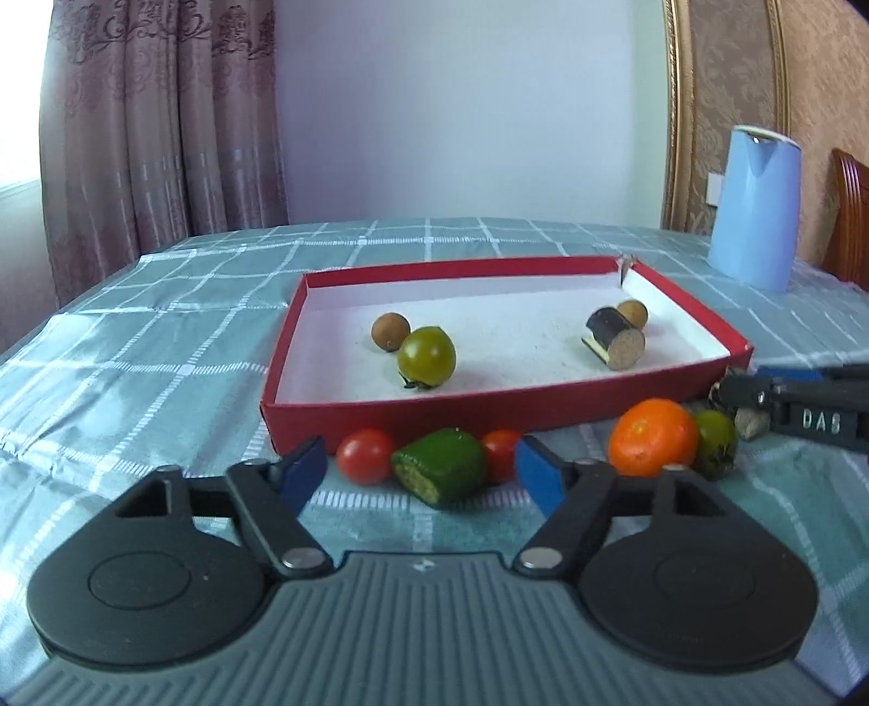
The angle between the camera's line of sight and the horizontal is 30 degrees.
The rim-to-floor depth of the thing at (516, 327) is 3.1 cm.
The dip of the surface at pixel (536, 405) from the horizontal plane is 88 degrees.
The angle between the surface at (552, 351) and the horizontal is 1 degree.
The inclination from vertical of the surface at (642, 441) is 40 degrees.
